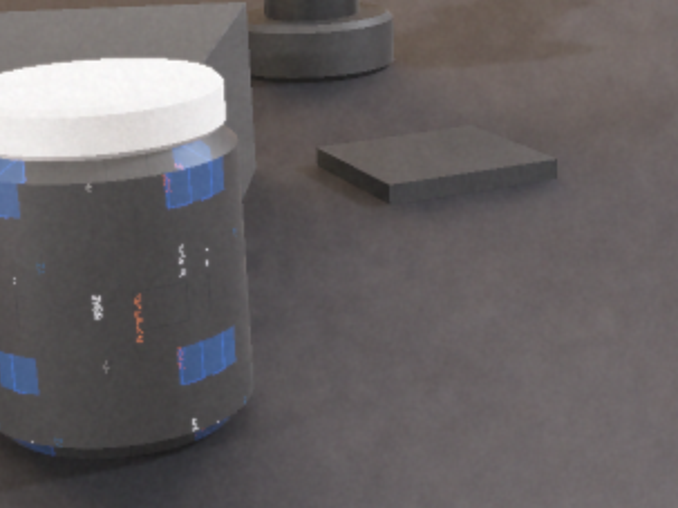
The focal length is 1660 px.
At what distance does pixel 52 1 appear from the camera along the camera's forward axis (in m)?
1.419

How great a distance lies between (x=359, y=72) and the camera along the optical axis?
1025mm

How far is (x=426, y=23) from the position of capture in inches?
47.77

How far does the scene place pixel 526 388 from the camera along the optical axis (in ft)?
1.731

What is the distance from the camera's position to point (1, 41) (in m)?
0.716
